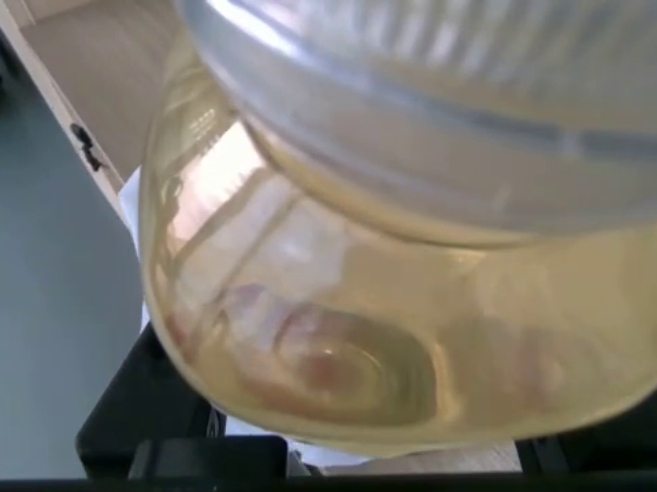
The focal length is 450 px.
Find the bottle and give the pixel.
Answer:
(426, 274)

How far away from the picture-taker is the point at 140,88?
0.46 metres

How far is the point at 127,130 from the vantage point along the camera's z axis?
1.348ft

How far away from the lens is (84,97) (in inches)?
17.71

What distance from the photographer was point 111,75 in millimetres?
478
